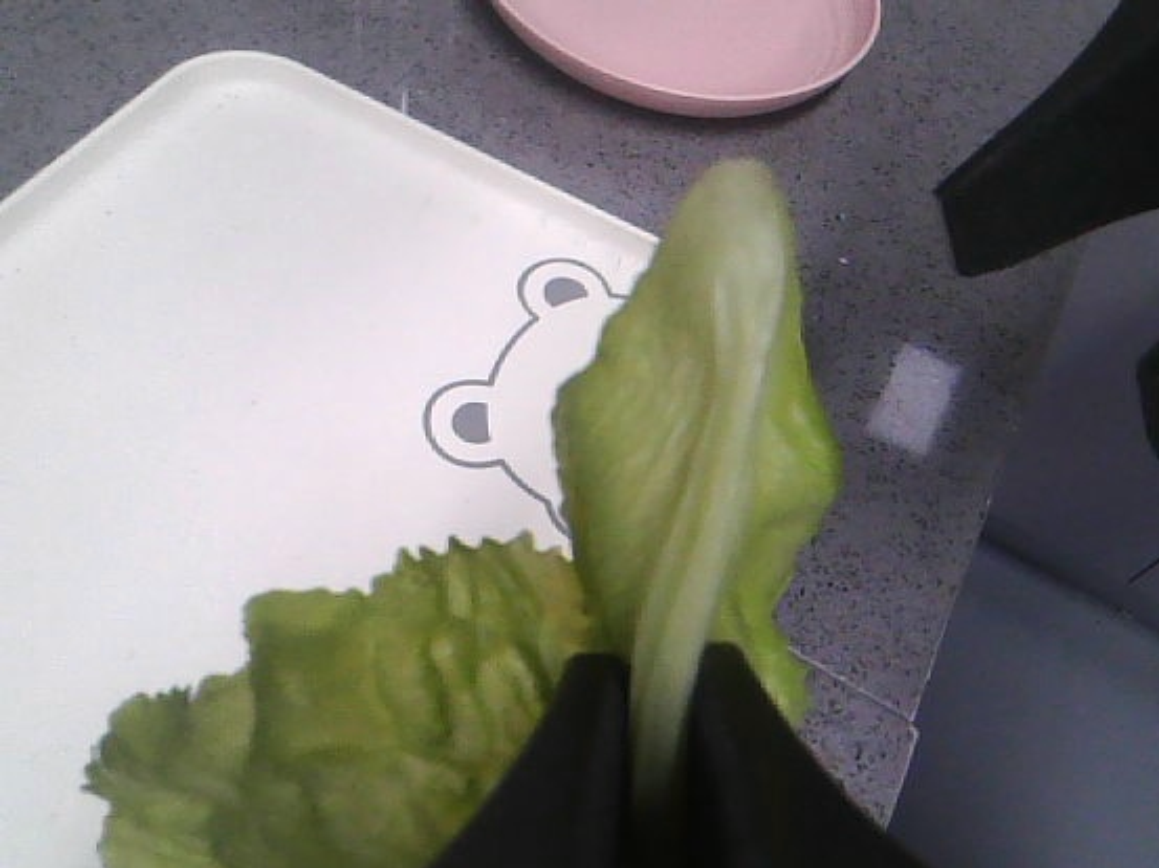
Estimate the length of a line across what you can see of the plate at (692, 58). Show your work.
Actual size ~ 14.2 cm
Opposite edges: (548, 58), (860, 58)
Size in pixels = 860 - 548 = 312 px
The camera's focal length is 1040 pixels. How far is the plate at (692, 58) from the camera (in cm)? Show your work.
Distance from the camera = focal length * actual size / size in pixels = 1040 * 14.2 / 312 = 47.3 cm
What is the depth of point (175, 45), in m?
0.428
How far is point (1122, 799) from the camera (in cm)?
121.5
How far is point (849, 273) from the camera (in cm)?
43.4
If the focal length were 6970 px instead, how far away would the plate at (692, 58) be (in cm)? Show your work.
Distance from the camera = focal length * actual size / size in pixels = 6970 * 14.2 / 312 = 317.2 cm
